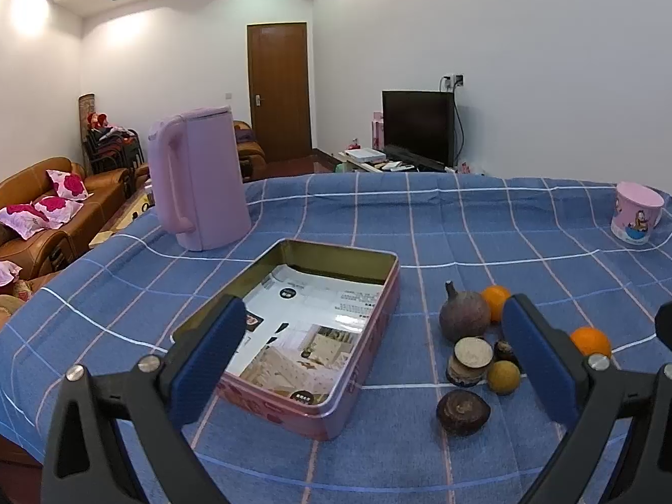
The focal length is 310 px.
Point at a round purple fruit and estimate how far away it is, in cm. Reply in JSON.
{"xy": [464, 319], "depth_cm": 24.6}
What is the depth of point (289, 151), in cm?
444.6
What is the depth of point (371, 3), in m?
2.391
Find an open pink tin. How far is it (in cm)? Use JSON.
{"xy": [301, 333], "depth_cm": 27.7}
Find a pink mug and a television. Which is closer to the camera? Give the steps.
Pink mug: at (636, 212), depth ≈ 37.7 cm
Television: at (417, 127), depth ≈ 195.5 cm
Compare the depths: 37.7 < 195.5
Closer: pink mug
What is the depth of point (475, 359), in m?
0.210
